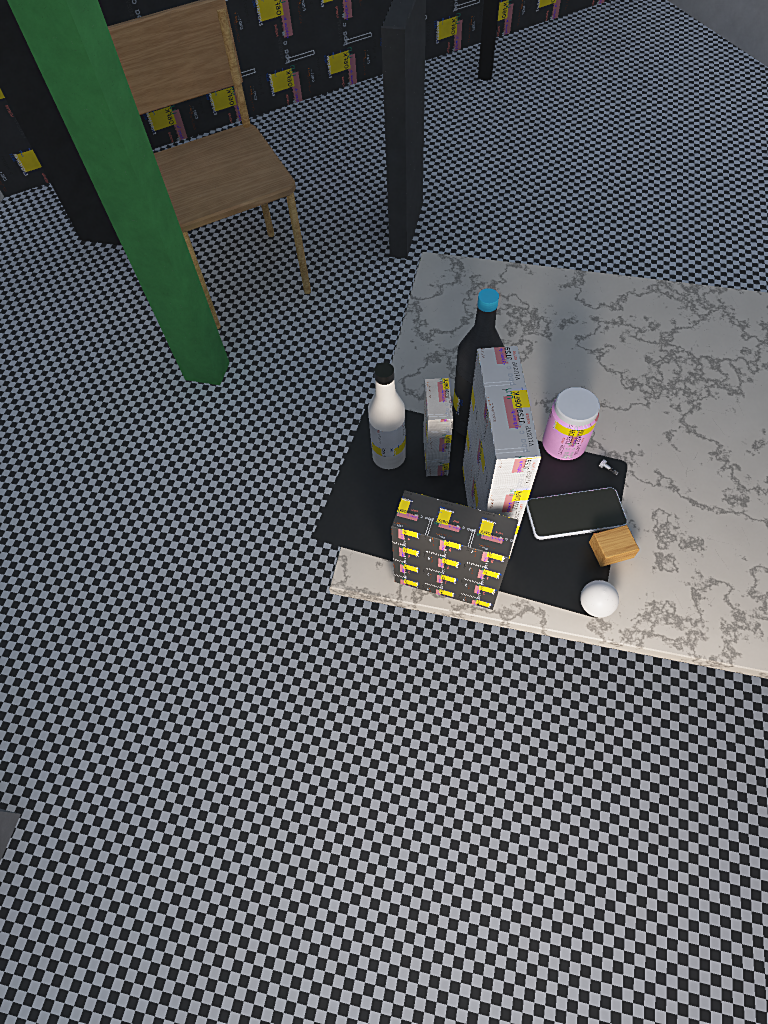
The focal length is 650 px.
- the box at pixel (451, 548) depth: 89 centimeters
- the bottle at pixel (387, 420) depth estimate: 104 centimeters
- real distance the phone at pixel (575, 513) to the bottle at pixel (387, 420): 36 centimeters
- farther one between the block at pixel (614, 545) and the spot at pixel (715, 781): The spot at pixel (715, 781)
